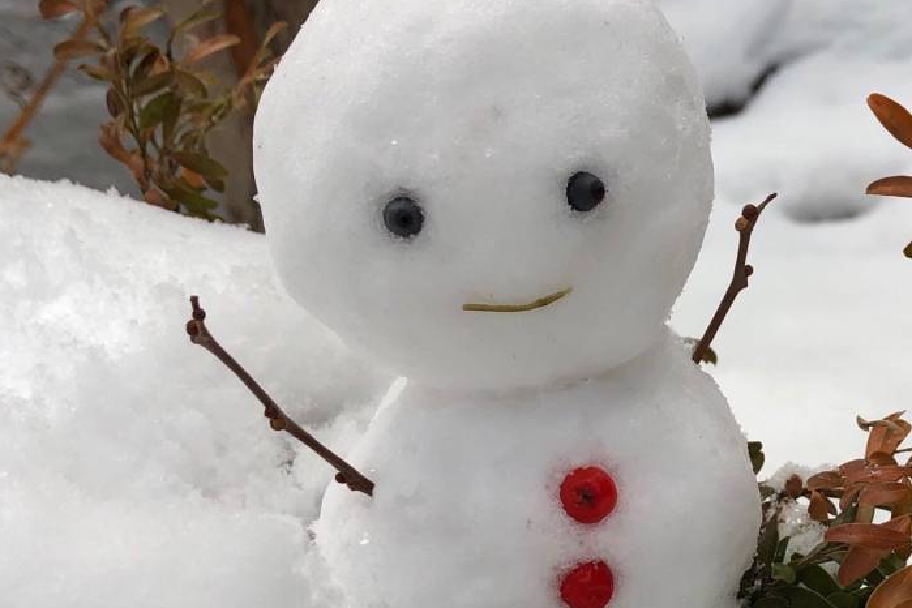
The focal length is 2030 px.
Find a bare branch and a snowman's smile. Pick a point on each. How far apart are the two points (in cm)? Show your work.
Bare branch: pixel (272, 407), depth ≈ 39.5 cm
Snowman's smile: pixel (519, 307), depth ≈ 38.8 cm
Gap in the image plane ≈ 5.2 cm
Depth gap = 39.5 - 38.8 = 0.7 cm
Straight-line distance = √(gap in the image plane² + depth gap²) = √(5.2² + 0.7²) = 5.2 cm
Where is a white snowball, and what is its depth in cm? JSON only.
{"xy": [486, 158], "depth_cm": 38.0}
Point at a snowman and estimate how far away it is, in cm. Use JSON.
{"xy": [508, 352], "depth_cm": 40.0}
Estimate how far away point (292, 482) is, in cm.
45.4
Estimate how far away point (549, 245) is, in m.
0.39
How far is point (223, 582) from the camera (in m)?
0.38
